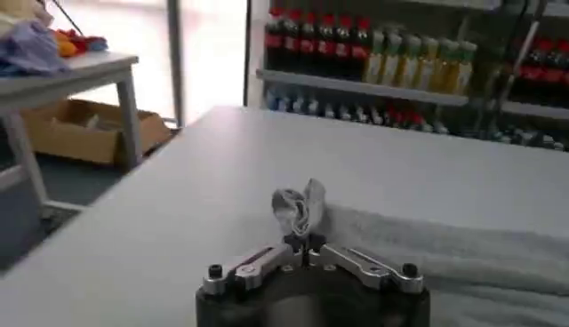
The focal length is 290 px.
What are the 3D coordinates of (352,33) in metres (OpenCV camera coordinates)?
(0.271, -0.541, 1.181)

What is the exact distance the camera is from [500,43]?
104.7cm

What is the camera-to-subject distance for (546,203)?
353 mm

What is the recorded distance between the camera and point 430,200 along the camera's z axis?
0.332m

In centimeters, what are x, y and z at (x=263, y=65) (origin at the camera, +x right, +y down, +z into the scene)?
(-9.6, -45.1, 129.6)

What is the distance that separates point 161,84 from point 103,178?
0.752 m

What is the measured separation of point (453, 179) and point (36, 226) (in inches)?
64.27

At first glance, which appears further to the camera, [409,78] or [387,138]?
[409,78]

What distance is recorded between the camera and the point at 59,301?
0.181 meters

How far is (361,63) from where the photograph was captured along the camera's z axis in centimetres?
122.2

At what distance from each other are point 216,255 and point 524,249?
0.909 feet

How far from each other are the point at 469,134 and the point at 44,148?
7.457ft

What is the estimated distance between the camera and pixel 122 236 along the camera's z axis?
23.4 centimetres

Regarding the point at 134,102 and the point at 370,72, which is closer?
the point at 134,102

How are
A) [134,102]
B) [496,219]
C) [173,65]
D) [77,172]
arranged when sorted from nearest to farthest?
[496,219]
[134,102]
[77,172]
[173,65]

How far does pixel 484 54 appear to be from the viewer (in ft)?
3.688

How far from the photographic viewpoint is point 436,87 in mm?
1223

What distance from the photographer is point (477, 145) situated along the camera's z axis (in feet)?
1.673

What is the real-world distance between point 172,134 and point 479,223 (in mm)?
2106

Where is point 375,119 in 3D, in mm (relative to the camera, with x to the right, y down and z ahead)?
(400, -212, 1301)

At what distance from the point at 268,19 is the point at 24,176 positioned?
1.202 metres

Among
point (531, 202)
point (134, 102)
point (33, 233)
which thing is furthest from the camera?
point (33, 233)

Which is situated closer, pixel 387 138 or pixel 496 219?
pixel 496 219
